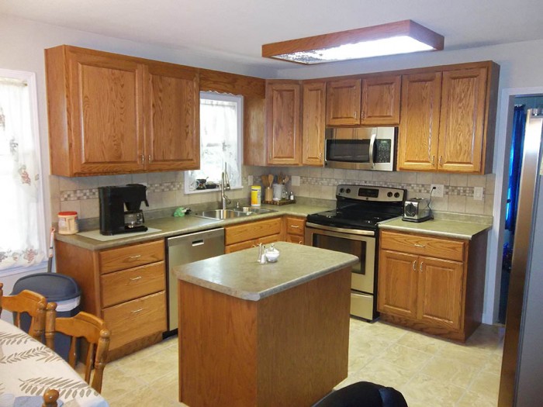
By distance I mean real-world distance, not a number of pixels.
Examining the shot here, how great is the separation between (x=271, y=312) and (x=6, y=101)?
2349mm

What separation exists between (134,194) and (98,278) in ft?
2.38

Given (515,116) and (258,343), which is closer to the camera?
(258,343)

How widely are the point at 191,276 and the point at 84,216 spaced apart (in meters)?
1.65

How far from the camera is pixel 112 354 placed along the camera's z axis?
327cm

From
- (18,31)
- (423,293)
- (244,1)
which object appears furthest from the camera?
(423,293)

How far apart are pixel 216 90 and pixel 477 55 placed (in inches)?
90.7

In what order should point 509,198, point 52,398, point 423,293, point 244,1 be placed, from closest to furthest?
point 52,398 → point 244,1 → point 423,293 → point 509,198

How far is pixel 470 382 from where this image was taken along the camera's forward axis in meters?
3.06

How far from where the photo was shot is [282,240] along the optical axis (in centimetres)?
462

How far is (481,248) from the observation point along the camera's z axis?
3.82 m

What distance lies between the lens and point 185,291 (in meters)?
2.48

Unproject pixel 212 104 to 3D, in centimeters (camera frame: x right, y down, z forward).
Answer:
(-59, -101, 460)

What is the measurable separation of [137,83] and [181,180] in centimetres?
109

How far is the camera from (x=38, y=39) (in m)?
3.21

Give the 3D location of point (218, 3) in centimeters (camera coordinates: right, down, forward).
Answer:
(-31, -118, 268)

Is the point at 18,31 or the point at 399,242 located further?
the point at 399,242

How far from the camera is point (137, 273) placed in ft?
10.9

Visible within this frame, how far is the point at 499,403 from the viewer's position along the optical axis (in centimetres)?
211

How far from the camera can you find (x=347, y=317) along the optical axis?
9.32ft

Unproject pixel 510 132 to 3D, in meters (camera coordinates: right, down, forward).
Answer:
(2.06, -0.61, 3.91)

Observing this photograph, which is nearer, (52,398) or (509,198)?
(52,398)

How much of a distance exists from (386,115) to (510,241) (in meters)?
2.23
